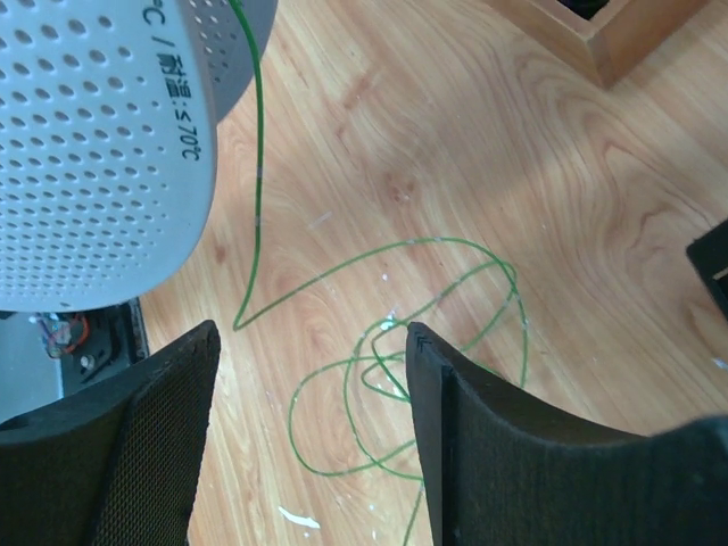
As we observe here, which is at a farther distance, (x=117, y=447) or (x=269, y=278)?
(x=269, y=278)

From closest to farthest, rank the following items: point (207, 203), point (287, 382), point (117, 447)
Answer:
1. point (117, 447)
2. point (207, 203)
3. point (287, 382)

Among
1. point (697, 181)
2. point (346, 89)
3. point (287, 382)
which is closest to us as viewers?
point (697, 181)

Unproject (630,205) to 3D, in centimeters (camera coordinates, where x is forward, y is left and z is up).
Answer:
(23.7, -12.5, 3.2)

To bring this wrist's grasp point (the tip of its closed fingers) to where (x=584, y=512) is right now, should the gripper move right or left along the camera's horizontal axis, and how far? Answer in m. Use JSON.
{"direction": "right", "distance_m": 0.038}

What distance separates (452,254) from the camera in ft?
0.931

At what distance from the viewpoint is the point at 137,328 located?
45.2 cm

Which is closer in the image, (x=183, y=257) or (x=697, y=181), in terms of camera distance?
(x=183, y=257)

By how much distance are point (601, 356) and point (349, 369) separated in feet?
0.465

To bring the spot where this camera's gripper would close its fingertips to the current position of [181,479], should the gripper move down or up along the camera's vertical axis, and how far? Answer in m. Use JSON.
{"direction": "down", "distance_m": 0.027}

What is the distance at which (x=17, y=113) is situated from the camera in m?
0.078

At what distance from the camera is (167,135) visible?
0.081 meters

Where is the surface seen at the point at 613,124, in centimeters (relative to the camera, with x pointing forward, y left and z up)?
(24.8, -12.3, 7.3)

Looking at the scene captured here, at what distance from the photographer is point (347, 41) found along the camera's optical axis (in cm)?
36.3

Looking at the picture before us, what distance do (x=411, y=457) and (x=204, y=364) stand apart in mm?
181

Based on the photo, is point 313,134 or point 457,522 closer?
point 457,522

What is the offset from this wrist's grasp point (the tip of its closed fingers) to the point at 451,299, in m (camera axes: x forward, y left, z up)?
(0.130, -0.064, 0.004)

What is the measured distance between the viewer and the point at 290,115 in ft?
1.261

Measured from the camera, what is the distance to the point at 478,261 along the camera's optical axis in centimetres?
27.4

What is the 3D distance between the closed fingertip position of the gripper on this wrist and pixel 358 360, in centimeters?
16.1

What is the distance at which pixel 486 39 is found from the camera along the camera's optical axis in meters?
0.298

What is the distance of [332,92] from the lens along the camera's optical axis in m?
0.363

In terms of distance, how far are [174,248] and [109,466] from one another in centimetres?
5.3

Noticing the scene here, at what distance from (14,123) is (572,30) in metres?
0.222

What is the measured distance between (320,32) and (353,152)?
0.390 feet

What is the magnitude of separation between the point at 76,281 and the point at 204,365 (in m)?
0.042

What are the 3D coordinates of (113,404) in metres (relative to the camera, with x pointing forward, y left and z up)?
(0.080, 0.043, -0.022)
